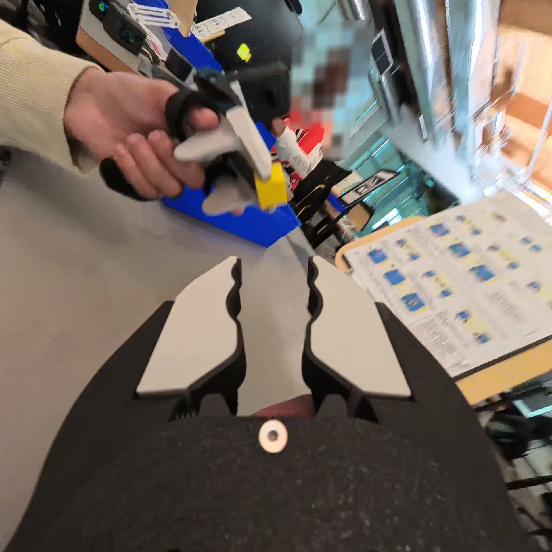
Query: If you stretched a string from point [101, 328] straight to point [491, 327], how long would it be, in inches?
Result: about 21.5 inches
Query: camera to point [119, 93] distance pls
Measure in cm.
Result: about 19.4 centimetres
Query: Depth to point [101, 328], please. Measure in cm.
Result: about 20.7 centimetres
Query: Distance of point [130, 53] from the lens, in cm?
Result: about 60.3 centimetres
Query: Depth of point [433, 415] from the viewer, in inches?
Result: about 2.2 inches
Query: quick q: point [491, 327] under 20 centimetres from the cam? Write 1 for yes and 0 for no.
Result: 0
